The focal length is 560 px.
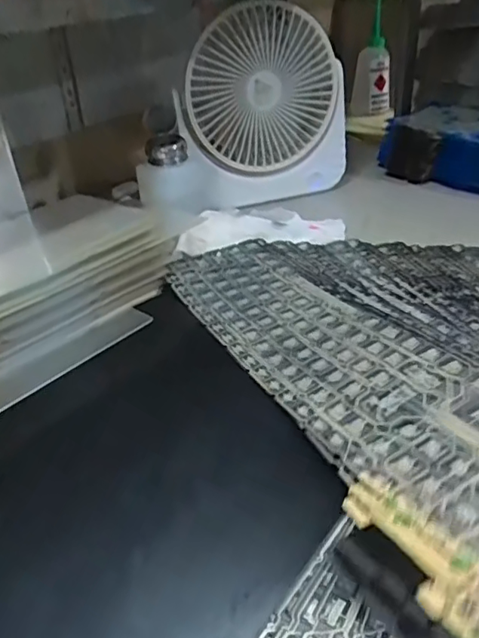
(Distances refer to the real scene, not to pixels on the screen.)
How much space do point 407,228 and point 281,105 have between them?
18.9 cm

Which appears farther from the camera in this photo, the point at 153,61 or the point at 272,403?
the point at 153,61

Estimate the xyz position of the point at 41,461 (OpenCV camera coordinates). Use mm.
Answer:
(-122, 88, 346)

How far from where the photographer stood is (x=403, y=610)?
21.9cm

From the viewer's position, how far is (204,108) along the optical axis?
598mm

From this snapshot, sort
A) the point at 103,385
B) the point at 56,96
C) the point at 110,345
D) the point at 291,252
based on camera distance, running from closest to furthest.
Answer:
1. the point at 103,385
2. the point at 110,345
3. the point at 291,252
4. the point at 56,96

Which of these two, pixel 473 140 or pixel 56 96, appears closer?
pixel 473 140

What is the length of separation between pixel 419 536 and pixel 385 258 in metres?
0.30

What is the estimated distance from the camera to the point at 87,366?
1.417 feet

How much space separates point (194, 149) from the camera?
587mm

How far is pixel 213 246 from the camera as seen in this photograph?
562mm

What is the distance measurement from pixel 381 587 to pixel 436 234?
1.531ft

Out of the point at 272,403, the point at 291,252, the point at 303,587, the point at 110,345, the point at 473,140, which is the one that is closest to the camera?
the point at 303,587

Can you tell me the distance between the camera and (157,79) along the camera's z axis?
0.73 m

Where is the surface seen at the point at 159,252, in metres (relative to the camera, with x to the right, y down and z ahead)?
(-0.070, -0.059, 0.494)

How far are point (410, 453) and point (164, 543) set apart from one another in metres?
0.14

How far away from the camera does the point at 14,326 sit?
16.19 inches

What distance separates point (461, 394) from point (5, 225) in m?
0.41

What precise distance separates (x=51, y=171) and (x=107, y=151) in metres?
0.08

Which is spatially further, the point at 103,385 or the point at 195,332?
the point at 195,332

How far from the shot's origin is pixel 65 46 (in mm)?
661

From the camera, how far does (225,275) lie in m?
0.51

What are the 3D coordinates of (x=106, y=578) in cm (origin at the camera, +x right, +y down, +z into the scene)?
(-6.5, 12.7, 27.4)
